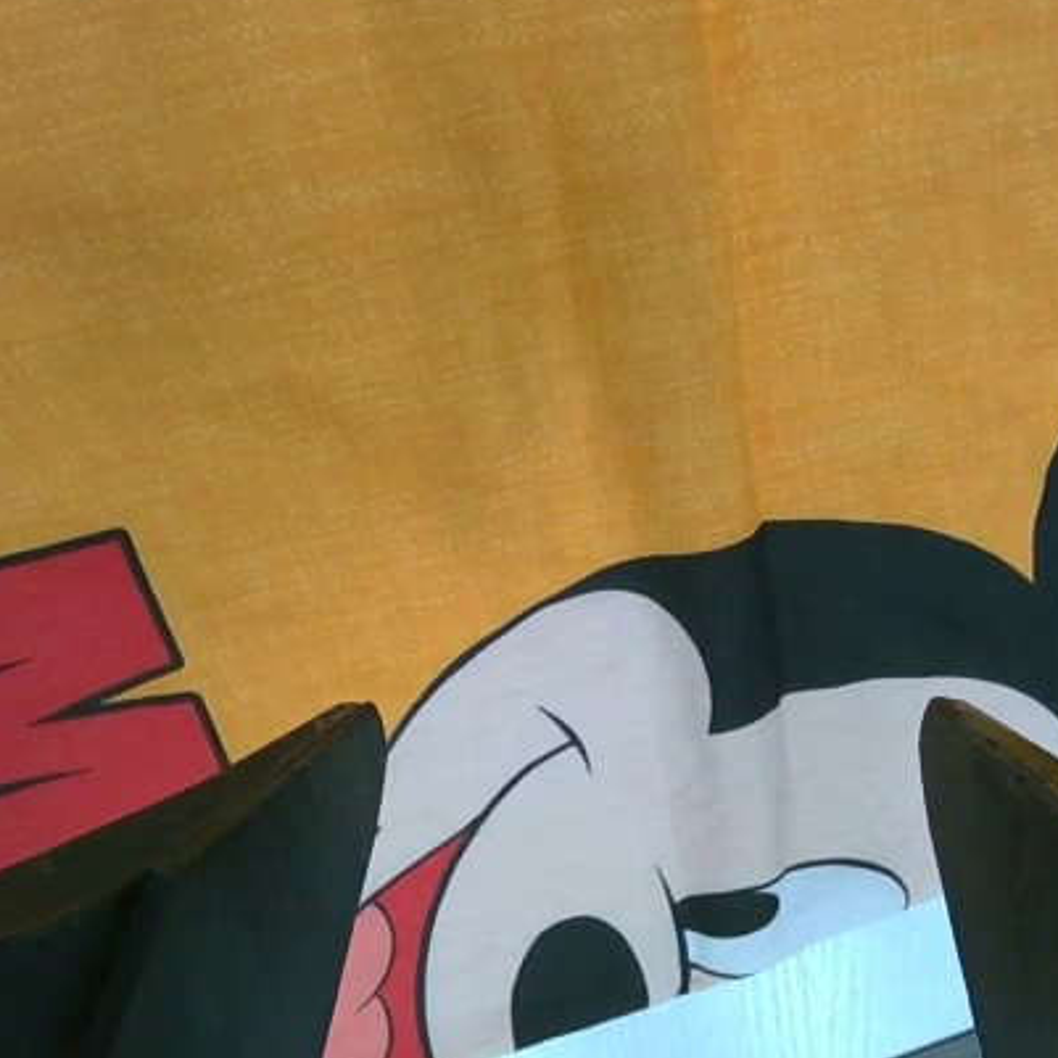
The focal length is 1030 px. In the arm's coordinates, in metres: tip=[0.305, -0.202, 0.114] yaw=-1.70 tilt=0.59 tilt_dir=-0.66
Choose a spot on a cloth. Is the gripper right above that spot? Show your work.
Cloth: at (444, 278)
Spot straight below the gripper: (513, 531)
Error right in the image ≈ -0.012 m
Error up in the image ≈ 0.057 m
Image right, in the arm's axes = (cos(yaw), sin(yaw)) = (cos(-1.70), sin(-1.70)) = (-0.129, -0.992)
Image up, in the arm's axes = (-sin(yaw), cos(yaw)) = (0.992, -0.129)
Move = error right × image right + error up × image up = -0.012 × (-0.129, -0.992) + 0.057 × (0.992, -0.129) = (0.058, 0.005) m
Target = tip + move = (0.305, -0.202) + (0.058, 0.005) = (0.363, -0.197) m
Distance to move = √(0.058² + 0.005²) = 0.058 m
Lined up (within 0.02 m)? 0.058 ≥ 0.02, so no
